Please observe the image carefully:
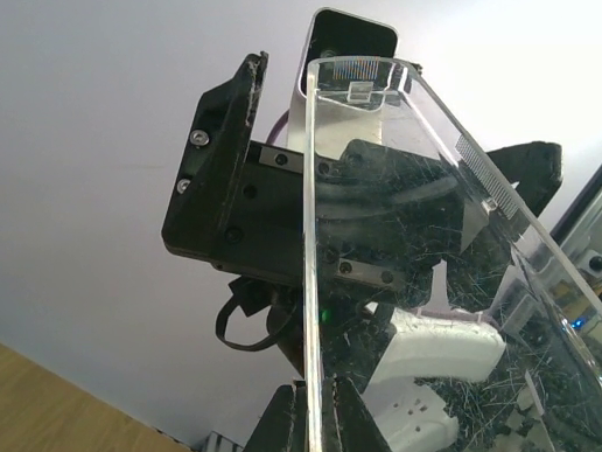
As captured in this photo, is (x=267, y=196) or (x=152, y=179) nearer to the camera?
(x=267, y=196)

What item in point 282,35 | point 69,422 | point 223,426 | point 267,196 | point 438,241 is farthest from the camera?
point 223,426

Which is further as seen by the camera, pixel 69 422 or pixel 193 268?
pixel 193 268

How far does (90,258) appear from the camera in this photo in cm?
67.8

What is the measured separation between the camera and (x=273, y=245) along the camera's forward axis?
7.38 inches

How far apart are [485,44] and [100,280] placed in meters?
0.673

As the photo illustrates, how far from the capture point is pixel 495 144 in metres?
0.705

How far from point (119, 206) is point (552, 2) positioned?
2.325 ft

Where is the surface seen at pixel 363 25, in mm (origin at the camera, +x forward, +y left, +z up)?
(220, -30, 95)

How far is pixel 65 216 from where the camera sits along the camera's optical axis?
26.29 inches

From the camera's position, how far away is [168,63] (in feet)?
2.148

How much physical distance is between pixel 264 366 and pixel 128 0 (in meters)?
0.565

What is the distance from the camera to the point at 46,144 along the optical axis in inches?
25.77

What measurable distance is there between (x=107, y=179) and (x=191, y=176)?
56.0 cm

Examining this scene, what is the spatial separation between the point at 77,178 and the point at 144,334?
250 mm

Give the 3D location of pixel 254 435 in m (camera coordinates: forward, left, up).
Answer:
(0.070, 0.007, -0.033)

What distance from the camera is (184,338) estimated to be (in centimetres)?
70.5

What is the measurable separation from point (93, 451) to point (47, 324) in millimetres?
221

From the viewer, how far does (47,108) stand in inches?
25.55

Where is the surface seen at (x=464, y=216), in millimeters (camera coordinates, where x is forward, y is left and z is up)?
(144, -52, 3)

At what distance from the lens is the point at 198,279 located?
0.695 meters

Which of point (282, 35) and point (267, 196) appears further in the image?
point (282, 35)

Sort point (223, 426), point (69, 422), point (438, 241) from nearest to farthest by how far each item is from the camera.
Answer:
point (438, 241), point (69, 422), point (223, 426)
